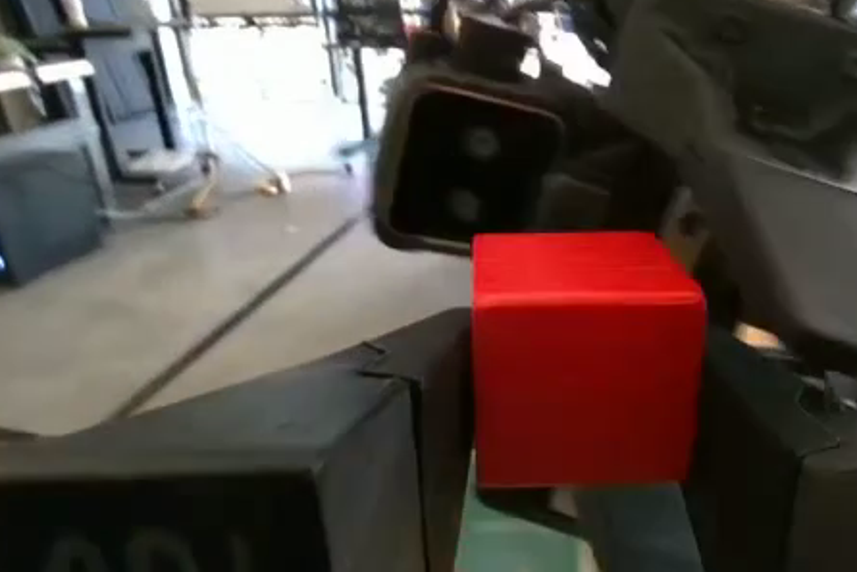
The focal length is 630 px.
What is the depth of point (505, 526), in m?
0.448
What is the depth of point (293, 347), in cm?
222.8
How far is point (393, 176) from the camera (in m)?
0.161
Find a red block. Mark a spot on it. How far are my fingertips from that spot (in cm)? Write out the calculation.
Where the fingertips would meet: at (565, 340), depth ≈ 11.0 cm
Red block: at (588, 311), depth ≈ 7.6 cm
Forward = object depth - fingertip depth = 7.6 - 11.0 = -3.4 cm
Right of the fingertips ≈ 0.0 cm
Down from the fingertips ≈ -0.9 cm
Total distance = √(forward² + right² + down²) = √((-3.4)² + 0.0² + (-0.9)²) = 3.5 cm
